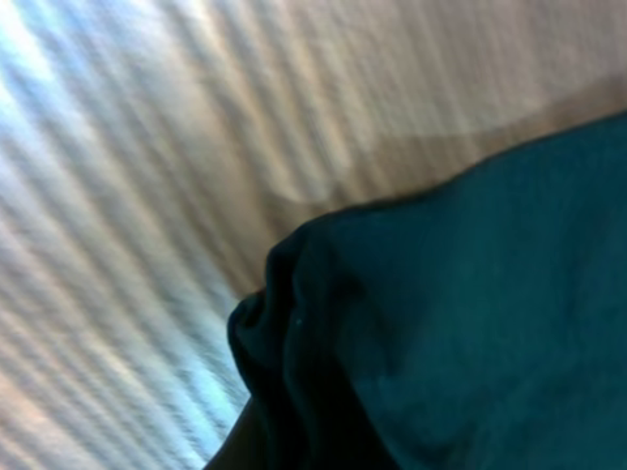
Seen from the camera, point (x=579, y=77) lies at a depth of 7.7 cm.
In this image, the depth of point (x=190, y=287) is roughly 8.4 cm.
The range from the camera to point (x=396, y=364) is 9.8 cm.
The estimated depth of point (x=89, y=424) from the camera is 9.6 cm.
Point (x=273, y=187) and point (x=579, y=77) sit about 5.9 cm from each other.
